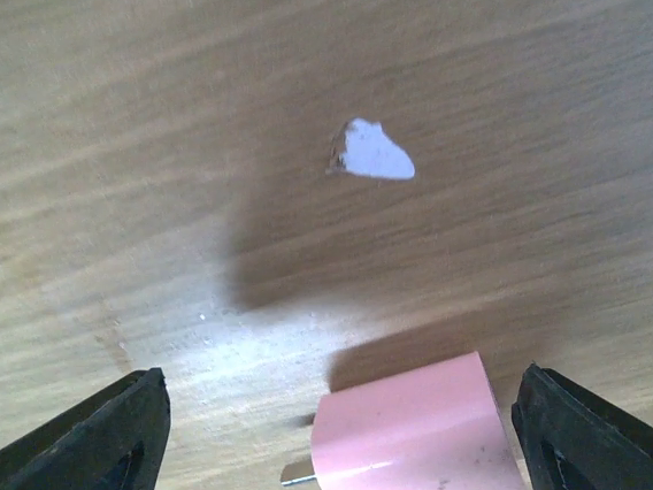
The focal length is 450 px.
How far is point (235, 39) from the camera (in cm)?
9.8
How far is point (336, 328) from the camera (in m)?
0.116
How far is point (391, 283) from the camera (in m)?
0.111
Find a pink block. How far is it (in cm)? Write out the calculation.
Position in the image: (410, 442)
Opposite edges: (320, 485), (504, 431)
Size in the image = √((504 - 320)² + (485 - 431)²) = 192 px
Actual size ≈ 4.1 cm
Distance from the camera = focal length × actual size / size in the image = 450 × 4.1 / 192 = 9.6 cm
